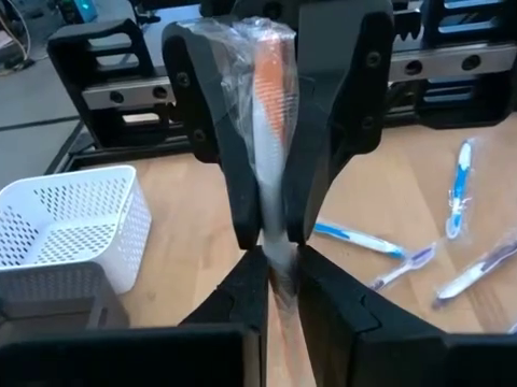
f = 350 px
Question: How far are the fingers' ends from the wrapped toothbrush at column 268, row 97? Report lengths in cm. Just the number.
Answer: 4.9

